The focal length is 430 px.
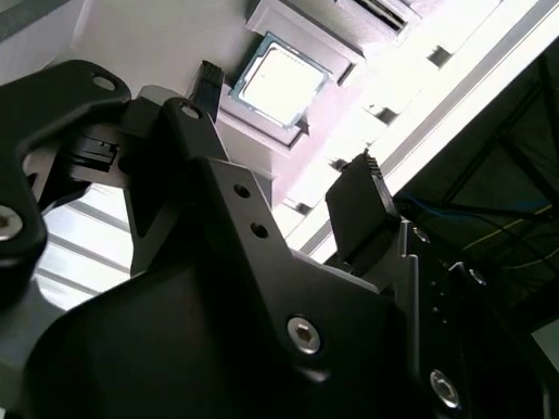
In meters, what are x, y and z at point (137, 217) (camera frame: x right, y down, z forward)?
(-0.037, 0.002, 0.111)

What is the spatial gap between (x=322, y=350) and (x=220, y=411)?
0.019m

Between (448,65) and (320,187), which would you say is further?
(320,187)

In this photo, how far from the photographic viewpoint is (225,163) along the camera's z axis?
98 millimetres

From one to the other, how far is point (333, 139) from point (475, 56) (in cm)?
8.4

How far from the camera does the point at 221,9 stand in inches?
7.94

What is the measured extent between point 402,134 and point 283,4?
0.342ft

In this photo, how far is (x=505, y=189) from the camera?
1290mm

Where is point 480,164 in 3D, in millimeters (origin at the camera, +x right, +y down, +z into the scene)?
(563, -126, 1236)

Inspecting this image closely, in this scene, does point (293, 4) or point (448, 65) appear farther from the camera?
point (448, 65)

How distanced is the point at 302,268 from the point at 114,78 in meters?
0.068

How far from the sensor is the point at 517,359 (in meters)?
0.105

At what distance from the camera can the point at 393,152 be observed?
26.1 centimetres

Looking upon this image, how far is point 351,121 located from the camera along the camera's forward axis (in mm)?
246

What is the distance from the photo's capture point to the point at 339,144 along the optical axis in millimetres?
257

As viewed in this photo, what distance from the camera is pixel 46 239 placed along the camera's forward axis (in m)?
0.063

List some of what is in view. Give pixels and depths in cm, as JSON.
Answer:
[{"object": "cpu", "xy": [280, 81], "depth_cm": 21.1}]

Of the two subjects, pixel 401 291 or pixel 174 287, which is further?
pixel 401 291
